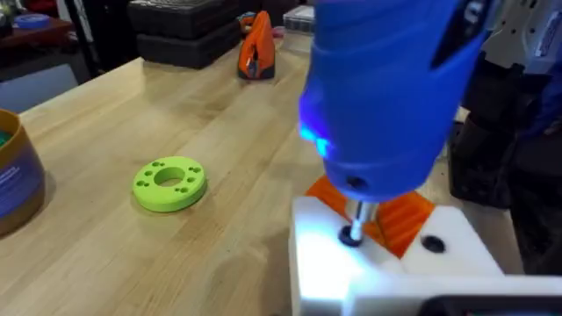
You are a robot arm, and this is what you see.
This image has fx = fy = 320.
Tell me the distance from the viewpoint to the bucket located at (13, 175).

Around 328 millimetres.

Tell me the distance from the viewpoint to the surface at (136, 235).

Around 354 millimetres.

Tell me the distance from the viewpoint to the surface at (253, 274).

Around 320 millimetres.

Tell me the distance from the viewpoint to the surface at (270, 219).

Around 378 millimetres.

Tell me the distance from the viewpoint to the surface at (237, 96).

Around 630 millimetres.

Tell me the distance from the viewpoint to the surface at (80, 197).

Around 397 millimetres.

